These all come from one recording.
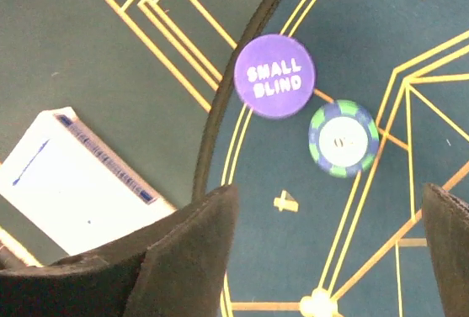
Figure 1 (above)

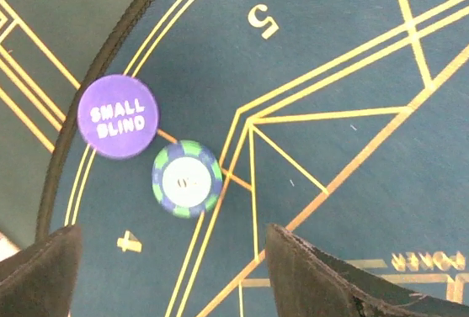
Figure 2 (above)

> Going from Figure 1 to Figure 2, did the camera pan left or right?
right
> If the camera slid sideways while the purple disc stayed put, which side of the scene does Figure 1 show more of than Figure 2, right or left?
left
